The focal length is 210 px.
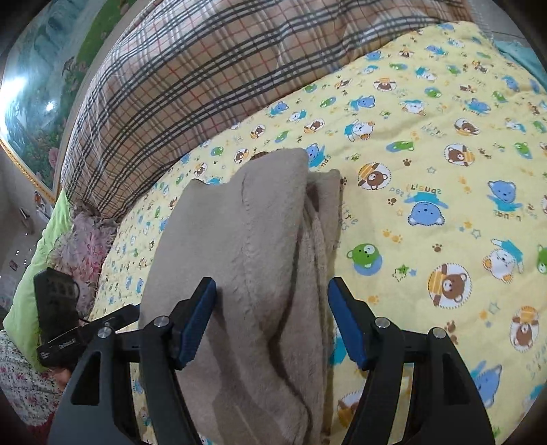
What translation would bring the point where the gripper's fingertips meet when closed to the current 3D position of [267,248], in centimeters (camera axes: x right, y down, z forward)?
(-0.4, -2.3, 0.4)

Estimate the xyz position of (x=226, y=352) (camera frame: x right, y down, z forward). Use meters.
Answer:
(-0.028, 0.078, 0.111)

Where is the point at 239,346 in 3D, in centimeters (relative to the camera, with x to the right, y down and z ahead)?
(-1.9, 7.1, 11.0)

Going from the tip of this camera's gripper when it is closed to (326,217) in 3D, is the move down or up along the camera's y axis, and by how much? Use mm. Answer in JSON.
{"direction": "up", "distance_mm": 44}

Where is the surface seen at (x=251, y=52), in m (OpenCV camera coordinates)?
(-0.036, -0.306, 0.276)

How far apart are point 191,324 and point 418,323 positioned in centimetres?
12.6

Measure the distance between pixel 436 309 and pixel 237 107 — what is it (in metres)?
0.434

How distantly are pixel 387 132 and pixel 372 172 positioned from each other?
5.5cm

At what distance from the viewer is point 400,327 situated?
10.2 cm

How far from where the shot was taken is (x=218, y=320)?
12.1cm

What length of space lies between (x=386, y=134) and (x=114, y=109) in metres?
0.528

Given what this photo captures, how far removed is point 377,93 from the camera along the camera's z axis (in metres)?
0.207

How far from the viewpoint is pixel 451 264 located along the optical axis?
99 mm

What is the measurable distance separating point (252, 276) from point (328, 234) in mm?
72

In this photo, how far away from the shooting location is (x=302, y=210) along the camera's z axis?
0.145m

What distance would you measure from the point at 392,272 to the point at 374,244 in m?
0.028

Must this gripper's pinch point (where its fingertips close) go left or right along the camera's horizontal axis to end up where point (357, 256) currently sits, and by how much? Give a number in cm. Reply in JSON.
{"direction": "right", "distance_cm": 6.5}

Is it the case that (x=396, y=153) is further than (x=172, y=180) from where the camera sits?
No

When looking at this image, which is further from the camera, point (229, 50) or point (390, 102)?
point (229, 50)

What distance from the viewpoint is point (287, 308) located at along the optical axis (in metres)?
0.122

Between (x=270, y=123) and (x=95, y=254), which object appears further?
(x=95, y=254)

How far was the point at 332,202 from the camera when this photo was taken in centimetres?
17.3

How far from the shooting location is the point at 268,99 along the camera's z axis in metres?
0.347

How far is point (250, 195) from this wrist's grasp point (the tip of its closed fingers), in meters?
0.073

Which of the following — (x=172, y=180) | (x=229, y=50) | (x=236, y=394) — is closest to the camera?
(x=236, y=394)

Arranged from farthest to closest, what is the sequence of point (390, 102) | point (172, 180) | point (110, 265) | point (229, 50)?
1. point (110, 265)
2. point (172, 180)
3. point (229, 50)
4. point (390, 102)

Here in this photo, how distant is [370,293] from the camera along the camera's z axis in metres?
0.129
